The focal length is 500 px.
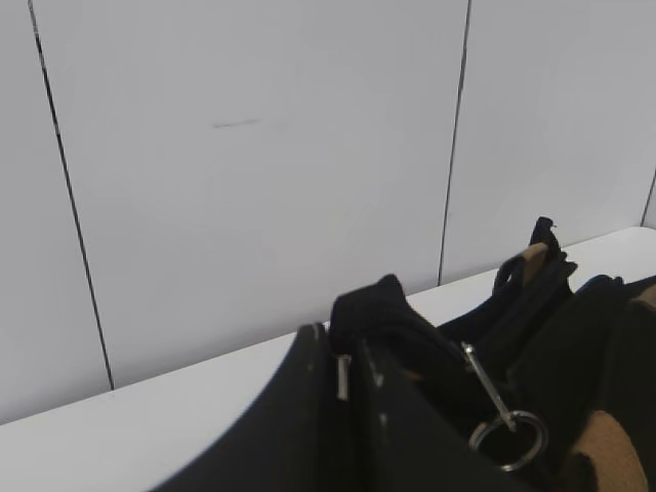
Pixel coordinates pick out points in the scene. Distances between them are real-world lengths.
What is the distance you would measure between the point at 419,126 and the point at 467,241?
0.19m

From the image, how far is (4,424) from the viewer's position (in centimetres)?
42.6

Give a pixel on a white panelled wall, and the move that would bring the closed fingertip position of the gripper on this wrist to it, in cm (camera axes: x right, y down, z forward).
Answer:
(256, 154), offset (-7.0, -10.3, 35.9)

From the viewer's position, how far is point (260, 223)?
50.8 centimetres

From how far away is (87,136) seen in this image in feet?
1.32

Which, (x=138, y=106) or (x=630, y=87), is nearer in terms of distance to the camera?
(x=138, y=106)

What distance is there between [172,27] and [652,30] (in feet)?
2.12

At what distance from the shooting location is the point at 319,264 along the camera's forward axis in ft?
1.85

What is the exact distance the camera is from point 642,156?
31.18 inches

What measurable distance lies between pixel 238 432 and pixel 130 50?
390mm

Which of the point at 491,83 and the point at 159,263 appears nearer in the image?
the point at 159,263

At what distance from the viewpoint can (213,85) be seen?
0.44 metres

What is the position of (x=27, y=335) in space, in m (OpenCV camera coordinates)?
(-0.255, 0.090, 0.431)

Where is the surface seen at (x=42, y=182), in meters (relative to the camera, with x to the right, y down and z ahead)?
(-0.222, -0.036, 0.396)

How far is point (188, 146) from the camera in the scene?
444 mm

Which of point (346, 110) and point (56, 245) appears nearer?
point (56, 245)

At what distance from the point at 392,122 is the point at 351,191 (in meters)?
0.09

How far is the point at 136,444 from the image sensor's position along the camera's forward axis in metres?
0.41
